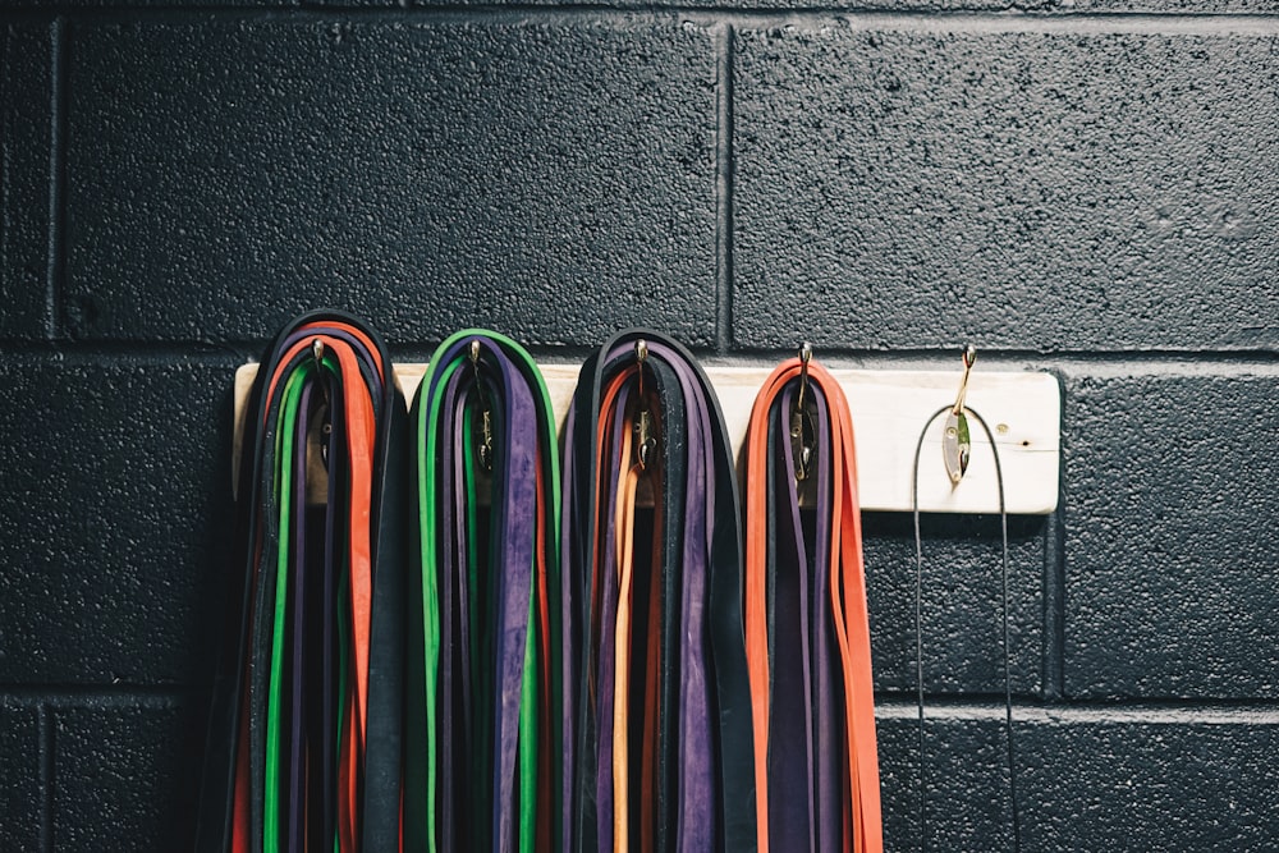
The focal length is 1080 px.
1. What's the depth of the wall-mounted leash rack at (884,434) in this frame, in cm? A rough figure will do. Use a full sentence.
The z-distance from the camera to the wall-mounted leash rack at (884,434) is 65cm.
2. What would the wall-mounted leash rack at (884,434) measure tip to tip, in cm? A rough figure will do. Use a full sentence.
End to end, the wall-mounted leash rack at (884,434) spans about 50cm.
